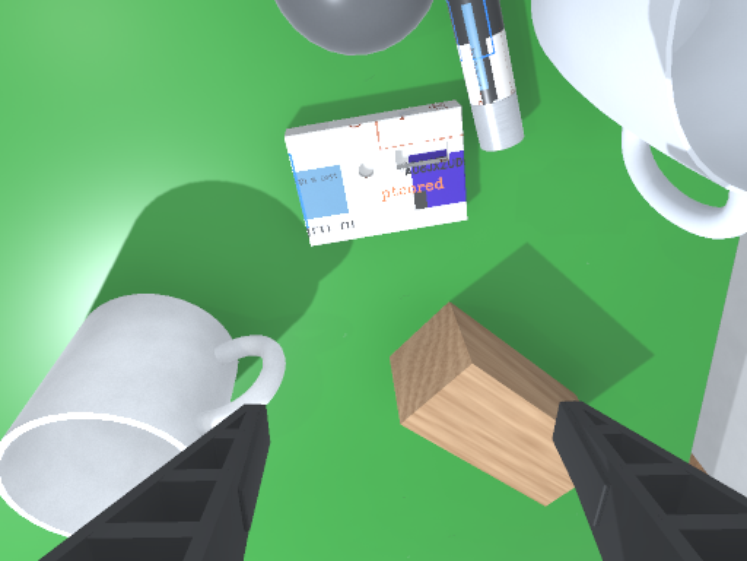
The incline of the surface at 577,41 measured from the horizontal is 86°.
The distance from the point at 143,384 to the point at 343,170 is 0.12 meters.
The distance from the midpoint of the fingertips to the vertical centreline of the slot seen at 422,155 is 0.03 meters.
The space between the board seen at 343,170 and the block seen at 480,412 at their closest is 0.05 meters.
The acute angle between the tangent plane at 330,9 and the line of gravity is 55°.
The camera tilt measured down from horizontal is 58°.
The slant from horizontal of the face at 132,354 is 90°.
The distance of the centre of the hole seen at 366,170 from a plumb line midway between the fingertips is 0.01 meters.
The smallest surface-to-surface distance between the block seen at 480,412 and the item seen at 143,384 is 0.06 meters.
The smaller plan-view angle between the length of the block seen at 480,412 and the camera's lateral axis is 41°.
